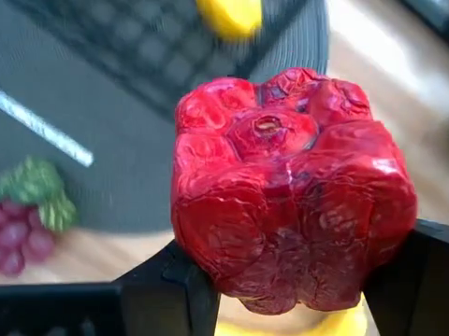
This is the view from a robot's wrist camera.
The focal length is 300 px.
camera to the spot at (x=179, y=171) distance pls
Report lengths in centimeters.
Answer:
The camera is 7.3 cm from the spot at (x=179, y=171).
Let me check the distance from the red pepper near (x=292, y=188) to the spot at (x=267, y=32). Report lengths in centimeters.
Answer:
My estimate is 26.8 cm.
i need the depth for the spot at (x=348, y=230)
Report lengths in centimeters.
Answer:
6.7 cm.
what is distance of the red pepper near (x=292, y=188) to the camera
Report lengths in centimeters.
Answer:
Somewhere near 6.4 cm.
